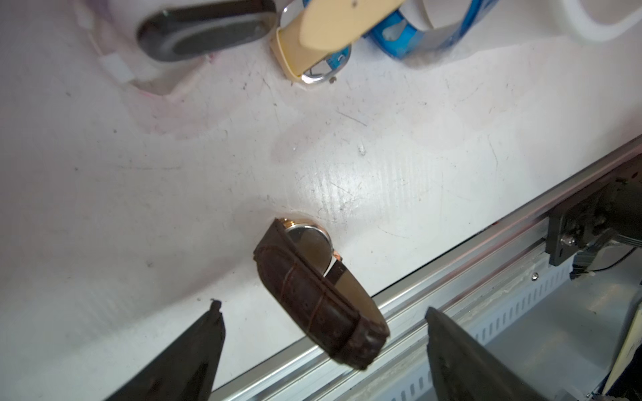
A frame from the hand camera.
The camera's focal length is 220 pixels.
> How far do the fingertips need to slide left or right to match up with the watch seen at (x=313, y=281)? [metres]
0.004 left
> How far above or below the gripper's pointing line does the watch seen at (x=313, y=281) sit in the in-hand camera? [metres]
0.020 up
